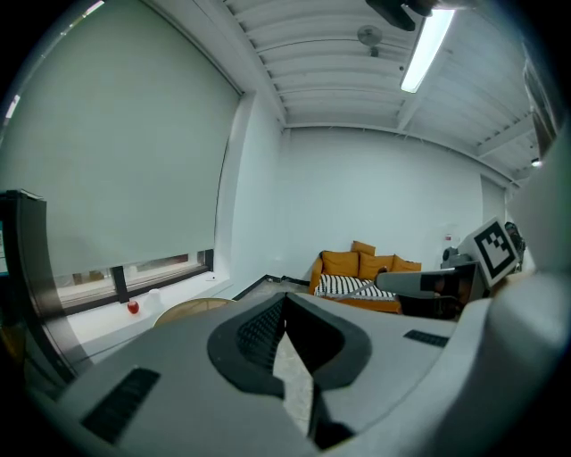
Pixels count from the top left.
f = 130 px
**Could you work out the distance between the spot at pixel (352,244) and the spot at pixel (185,130), in feet?**
7.7

**How far into the scene is the spot at pixel (335,163), counting from the camera, in feet?**
6.4

**Q: distance between the spot at pixel (249,264) and the spot at pixel (335,163), in feet?**
6.5

**Is the spot at pixel (185,130) further away from the camera than the spot at pixel (382,123)? Answer yes or no.**
No

